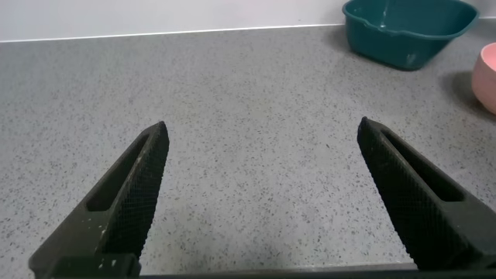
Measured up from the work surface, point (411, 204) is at 0.18 m.
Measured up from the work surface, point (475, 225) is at 0.19 m.
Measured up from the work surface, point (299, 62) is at 0.00 m.
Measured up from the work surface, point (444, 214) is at 0.19 m.
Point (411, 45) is 0.06 m above the work surface.
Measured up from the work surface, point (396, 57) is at 0.03 m.
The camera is 0.26 m above the work surface.
